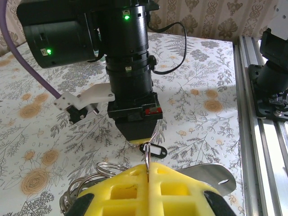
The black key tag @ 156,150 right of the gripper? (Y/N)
Y
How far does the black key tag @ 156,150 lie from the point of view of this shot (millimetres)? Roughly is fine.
Estimated at 302 millimeters.
